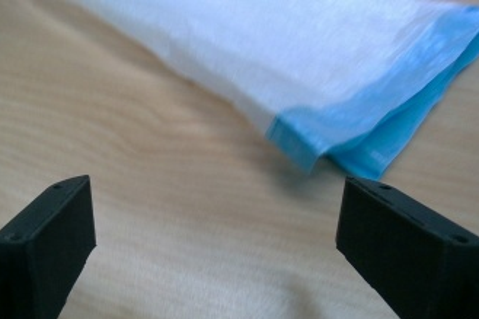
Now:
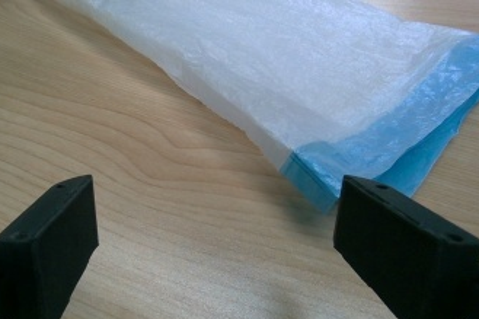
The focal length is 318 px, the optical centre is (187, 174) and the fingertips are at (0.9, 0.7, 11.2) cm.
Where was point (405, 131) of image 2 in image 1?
[389, 97]
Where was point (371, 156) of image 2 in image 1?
[355, 119]
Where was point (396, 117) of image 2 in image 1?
[381, 85]
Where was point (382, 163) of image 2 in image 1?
[364, 125]
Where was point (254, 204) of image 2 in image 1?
[241, 170]
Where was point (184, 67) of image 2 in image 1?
[172, 46]
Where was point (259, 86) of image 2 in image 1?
[245, 61]
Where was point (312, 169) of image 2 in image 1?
[295, 131]
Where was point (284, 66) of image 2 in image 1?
[272, 42]
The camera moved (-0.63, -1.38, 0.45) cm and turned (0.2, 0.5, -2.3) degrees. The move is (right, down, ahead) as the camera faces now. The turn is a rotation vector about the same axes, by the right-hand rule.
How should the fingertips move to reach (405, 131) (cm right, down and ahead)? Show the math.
In image 1: (389, 97)
Lens distortion: small
With the camera's turn undone = (389, 97) rotated by (-0.2, -0.5, 2.3) degrees = (388, 107)
Parallax in y = 107 - 131 = -24 px
Pixels from centre = 107 - 174 = -67 px
Depth = (focal length * move down - pixels from centre * move ahead) / parallax = (318 * (-1.38) - (-67) * 0.45) / (-24) = (-438.84 - (-30.15)) / (-24) = -408.69 / (-24) = 17.0 cm
Right of the camera = (x - centre x) * depth / focal length = (405 - 187) * 17.0 / 318 = 11.7 cm
Down from the camera = (y - centre y) * depth / focal length = (131 - 174) * 17.0 / 318 = -2.3 cm
Offset = (right, down, depth) - fingertips = (11.7, -2.3, 17.0) - (0.9, 0.7, 11.2) = (10.8, -3.0, 5.8) cm
Between the fingers? no
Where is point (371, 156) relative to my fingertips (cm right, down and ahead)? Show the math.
In image 1: (355, 119)
Lens distortion: small
With the camera's turn undone = (355, 119) rotated by (-0.2, -0.5, 2.3) degrees = (353, 127)
Parallax in y = 127 - 156 = -29 px
Pixels from centre = 127 - 174 = -47 px
Depth = (focal length * move down - pixels from centre * move ahead) / parallax = (318 * (-1.38) - (-47) * 0.45) / (-29) = (-438.84 - (-21.15)) / (-29) = -417.69 / (-29) = 14.4 cm
Right of the camera ~ 8.5 cm
Down from the camera ~ -0.8 cm
Offset = (right, down, depth) - fingertips = (8.5, -0.8, 14.4) - (0.9, 0.7, 11.2) = (7.6, -1.5, 3.2) cm
Between the fingers? no
